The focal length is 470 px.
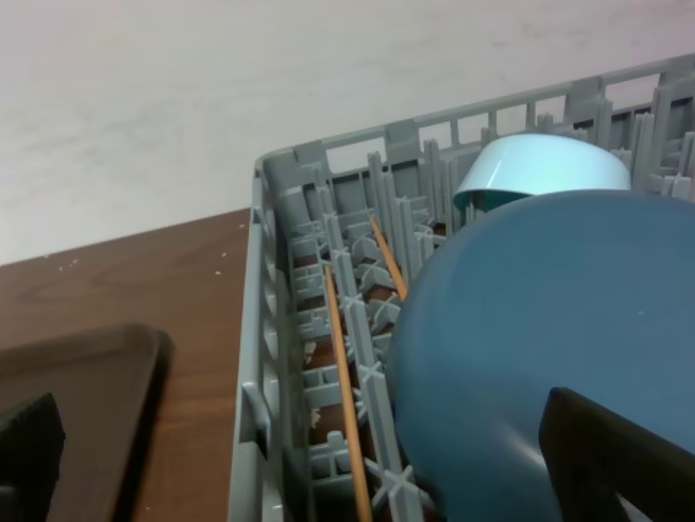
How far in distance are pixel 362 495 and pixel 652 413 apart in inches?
5.33

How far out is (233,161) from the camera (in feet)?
1.882

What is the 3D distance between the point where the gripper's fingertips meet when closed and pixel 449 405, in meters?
0.099

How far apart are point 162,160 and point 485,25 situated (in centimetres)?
40.6

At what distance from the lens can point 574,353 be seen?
0.579 feet

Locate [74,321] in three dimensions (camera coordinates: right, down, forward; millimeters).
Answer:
(-278, 61, 452)

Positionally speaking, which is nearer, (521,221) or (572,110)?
(521,221)

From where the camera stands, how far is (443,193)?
0.491 metres

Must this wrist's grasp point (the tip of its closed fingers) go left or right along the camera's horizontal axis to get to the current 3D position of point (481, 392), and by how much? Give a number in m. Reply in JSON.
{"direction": "right", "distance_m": 0.057}

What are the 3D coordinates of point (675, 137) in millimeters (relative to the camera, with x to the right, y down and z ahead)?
(336, -128, 514)

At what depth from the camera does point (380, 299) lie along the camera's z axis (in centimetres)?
38.9

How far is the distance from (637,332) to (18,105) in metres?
0.622

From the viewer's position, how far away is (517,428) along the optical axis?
0.535ft

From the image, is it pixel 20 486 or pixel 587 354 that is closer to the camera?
pixel 20 486

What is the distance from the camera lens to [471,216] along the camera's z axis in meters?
0.339

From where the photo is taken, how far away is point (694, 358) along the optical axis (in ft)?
0.560

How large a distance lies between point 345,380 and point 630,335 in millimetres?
170

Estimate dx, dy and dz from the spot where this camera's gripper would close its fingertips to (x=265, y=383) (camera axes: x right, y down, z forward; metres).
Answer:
(-0.030, 0.024, 0.128)

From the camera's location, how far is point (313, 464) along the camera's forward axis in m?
0.068

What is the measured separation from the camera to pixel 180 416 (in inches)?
12.77

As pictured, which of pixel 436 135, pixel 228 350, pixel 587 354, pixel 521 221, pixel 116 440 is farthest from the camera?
pixel 436 135

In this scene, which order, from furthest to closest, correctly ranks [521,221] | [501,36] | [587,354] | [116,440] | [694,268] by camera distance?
[501,36] > [116,440] > [521,221] > [694,268] > [587,354]

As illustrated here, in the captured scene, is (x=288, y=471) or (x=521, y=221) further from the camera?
(x=521, y=221)

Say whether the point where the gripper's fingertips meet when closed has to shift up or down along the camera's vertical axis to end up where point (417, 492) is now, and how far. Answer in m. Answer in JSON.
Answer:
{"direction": "down", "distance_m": 0.049}

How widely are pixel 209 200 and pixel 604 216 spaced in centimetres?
48.0

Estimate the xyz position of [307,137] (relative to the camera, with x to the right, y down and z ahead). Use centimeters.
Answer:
(-5.0, -15.1, 56.9)

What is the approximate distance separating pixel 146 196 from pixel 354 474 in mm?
469
